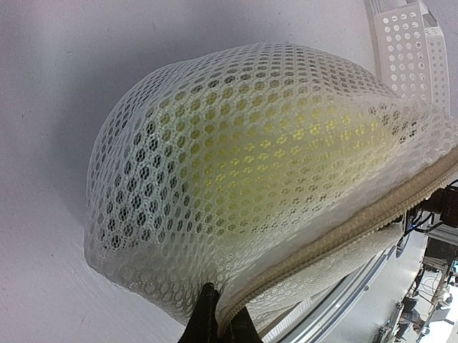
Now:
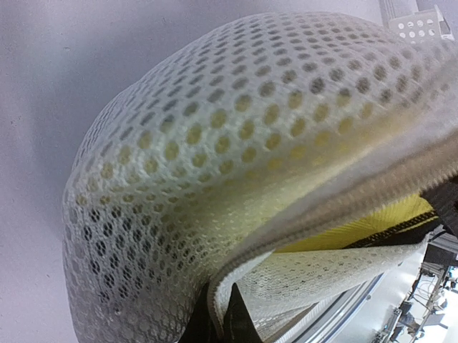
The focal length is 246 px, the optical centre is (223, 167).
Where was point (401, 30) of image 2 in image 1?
[386, 24]
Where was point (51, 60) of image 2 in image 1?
[57, 62]
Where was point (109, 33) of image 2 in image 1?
[106, 39]
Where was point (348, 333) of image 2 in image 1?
[348, 325]
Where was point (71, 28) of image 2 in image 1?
[74, 35]
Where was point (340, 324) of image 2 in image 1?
[338, 314]
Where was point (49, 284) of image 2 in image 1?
[52, 263]
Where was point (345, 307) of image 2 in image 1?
[341, 297]
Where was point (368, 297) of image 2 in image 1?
[366, 288]
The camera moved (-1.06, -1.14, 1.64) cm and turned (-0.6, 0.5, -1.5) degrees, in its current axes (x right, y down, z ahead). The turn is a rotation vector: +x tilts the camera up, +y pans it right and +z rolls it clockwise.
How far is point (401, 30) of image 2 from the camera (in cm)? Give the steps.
Same point in image 1: (386, 24)
Lens distortion: too large to triangulate
Depth ≈ 24.3 cm
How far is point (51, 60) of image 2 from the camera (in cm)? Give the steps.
Same point in image 1: (57, 62)
Lens distortion: too large to triangulate
Depth ≈ 9.7 cm
